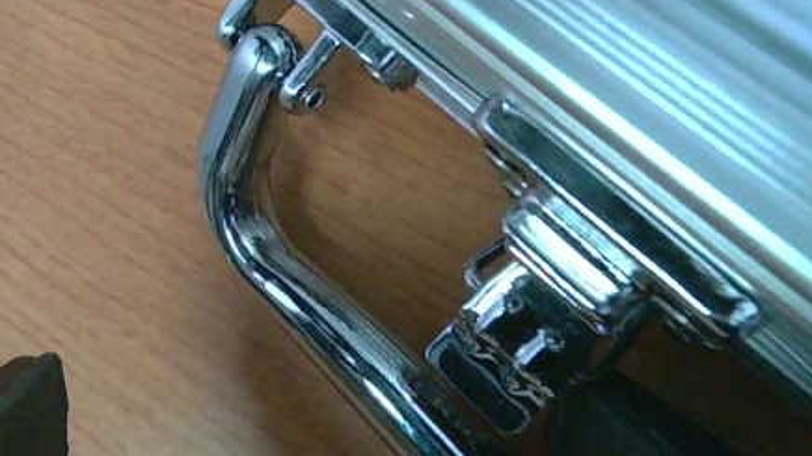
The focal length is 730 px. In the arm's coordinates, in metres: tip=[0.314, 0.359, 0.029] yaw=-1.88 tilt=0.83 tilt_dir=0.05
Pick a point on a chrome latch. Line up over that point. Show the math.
Chrome latch: at (522, 339)
Spot straight below the gripper: (330, 398)
Offset right in the image ≈ 0.029 m
Offset up in the image ≈ 0.007 m
Image right, in the arm's axes = (cos(yaw), sin(yaw)) = (cos(-1.88), sin(-1.88)) = (-0.304, -0.953)
Image up, in the arm's axes = (-sin(yaw), cos(yaw)) = (0.953, -0.304)
Move = offset right × image right + offset up × image up = 0.029 × (-0.304, -0.953) + 0.007 × (0.953, -0.304) = (-0.002, -0.030) m
Goal = tip + move = (0.314, 0.359) + (-0.002, -0.030) = (0.312, 0.329) m
Length of the move = √((-0.002)² + (-0.030)²) = 0.030 m
Already lined up (within 0.02 m)? 0.030 ≥ 0.02, so no
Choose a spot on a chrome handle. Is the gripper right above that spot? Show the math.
Chrome handle: at (261, 218)
Spot straight below the gripper: (330, 398)
Offset right in the image ≈ -0.011 m
Offset up in the image ≈ 0.027 m
Image right, in the arm's axes = (cos(yaw), sin(yaw)) = (cos(-1.88), sin(-1.88)) = (-0.304, -0.953)
Image up, in the arm's axes = (-sin(yaw), cos(yaw)) = (0.953, -0.304)
Move = offset right × image right + offset up × image up = -0.011 × (-0.304, -0.953) + 0.027 × (0.953, -0.304) = (0.029, 0.002) m
Goal = tip + move = (0.314, 0.359) + (0.029, 0.002) = (0.343, 0.361) m
Length of the move = √(0.029² + 0.002²) = 0.029 m
Lined up (within 0.02 m)? 0.029 ≥ 0.02, so no
